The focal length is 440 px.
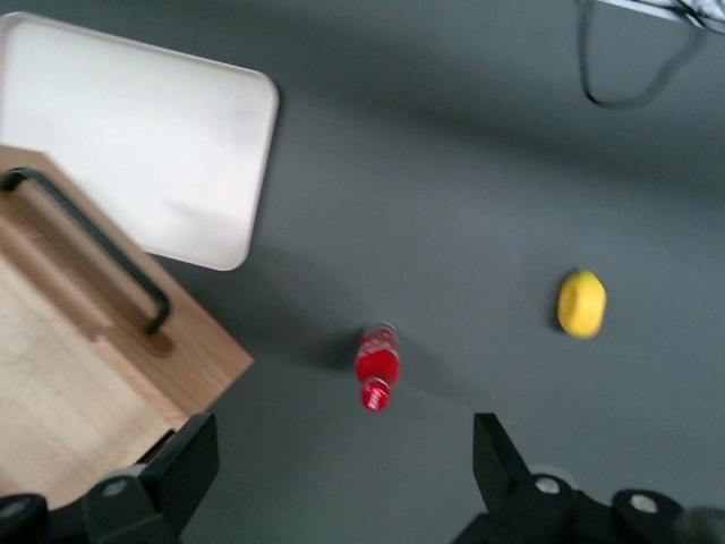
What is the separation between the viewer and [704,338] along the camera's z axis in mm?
598

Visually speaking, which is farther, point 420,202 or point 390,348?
point 420,202

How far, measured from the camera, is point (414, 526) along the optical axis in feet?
2.20

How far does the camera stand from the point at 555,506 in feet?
0.29

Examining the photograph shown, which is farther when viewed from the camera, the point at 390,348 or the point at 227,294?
the point at 227,294

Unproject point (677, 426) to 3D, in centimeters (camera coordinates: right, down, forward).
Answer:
(44.6, 22.2, 62.2)

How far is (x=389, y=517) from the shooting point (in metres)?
0.67

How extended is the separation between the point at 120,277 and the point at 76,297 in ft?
0.17

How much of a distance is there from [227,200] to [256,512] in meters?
0.49

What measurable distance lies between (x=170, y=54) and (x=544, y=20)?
48.2 centimetres

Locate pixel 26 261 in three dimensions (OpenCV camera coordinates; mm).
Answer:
(-251, -8, 318)

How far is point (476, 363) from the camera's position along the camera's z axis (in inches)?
24.43

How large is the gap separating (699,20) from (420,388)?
1.927 feet

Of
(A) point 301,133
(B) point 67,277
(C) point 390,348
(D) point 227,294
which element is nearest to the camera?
(B) point 67,277

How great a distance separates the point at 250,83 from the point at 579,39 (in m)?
0.42

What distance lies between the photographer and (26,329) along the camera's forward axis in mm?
399

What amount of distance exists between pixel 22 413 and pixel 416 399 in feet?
1.51

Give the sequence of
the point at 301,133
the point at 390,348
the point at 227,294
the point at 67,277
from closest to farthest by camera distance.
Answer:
the point at 67,277 < the point at 390,348 < the point at 301,133 < the point at 227,294

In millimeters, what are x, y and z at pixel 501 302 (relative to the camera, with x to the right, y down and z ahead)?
(184, 41, 604)

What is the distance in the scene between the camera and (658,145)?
55.9cm

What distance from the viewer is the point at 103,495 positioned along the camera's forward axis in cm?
9.5

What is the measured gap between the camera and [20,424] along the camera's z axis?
16.32 inches

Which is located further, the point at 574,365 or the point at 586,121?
the point at 574,365
